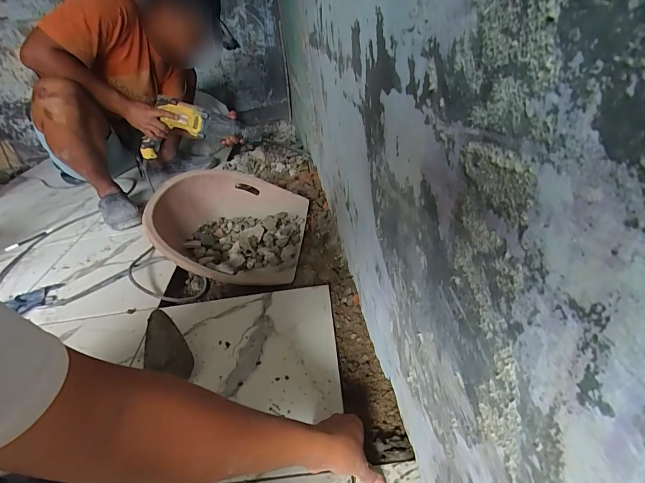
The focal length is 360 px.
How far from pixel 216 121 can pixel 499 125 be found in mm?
1242

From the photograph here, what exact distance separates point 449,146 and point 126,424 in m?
0.307

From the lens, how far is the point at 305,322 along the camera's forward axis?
752 millimetres

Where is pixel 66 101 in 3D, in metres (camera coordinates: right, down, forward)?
(-0.721, -0.395, 1.027)

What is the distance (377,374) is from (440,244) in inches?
18.80

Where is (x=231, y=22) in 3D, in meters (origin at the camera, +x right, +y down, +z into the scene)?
(-0.610, -1.464, 2.434)

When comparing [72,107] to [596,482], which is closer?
[596,482]

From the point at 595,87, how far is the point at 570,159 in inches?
0.87

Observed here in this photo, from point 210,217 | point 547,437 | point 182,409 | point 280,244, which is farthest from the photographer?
point 210,217

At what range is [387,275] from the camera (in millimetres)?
392

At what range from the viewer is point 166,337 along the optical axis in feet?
2.284

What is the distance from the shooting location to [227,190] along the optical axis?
1.179m

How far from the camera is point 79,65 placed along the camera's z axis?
3.599 ft

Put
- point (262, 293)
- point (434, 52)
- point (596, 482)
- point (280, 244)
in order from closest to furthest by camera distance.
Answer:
point (596, 482)
point (434, 52)
point (262, 293)
point (280, 244)

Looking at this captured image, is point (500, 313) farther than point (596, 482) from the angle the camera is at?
Yes

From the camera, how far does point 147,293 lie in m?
0.891

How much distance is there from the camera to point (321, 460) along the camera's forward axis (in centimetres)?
41.4

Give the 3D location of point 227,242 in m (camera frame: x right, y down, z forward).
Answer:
(-0.277, 0.003, 1.061)

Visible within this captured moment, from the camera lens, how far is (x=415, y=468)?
0.492m

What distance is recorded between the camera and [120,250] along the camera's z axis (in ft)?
3.704

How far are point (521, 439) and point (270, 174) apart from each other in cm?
151.1

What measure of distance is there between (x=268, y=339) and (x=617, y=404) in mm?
650
